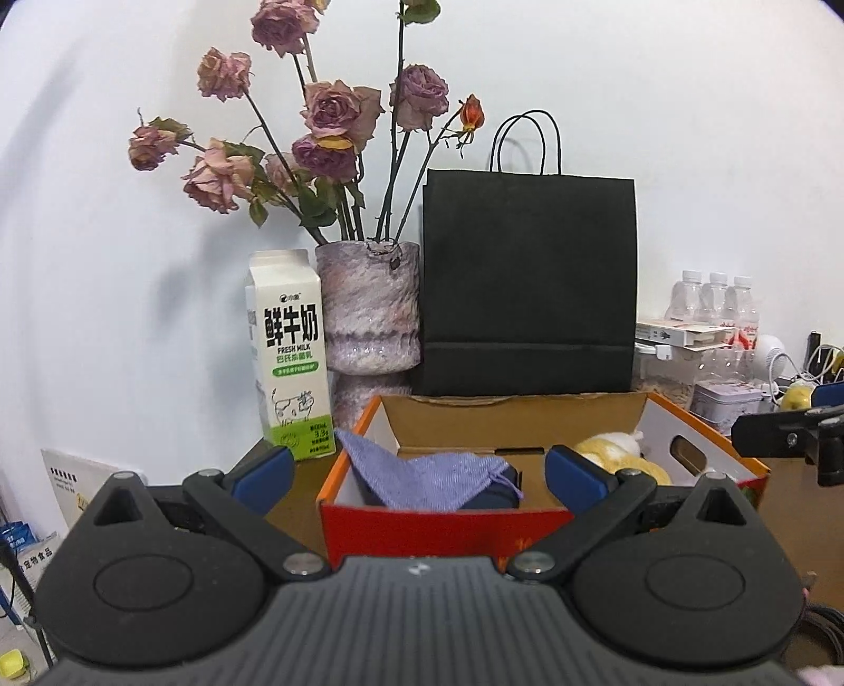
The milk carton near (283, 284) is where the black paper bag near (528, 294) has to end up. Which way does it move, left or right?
left
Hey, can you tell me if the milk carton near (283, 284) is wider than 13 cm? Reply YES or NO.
NO
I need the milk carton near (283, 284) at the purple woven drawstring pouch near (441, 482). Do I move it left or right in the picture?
right
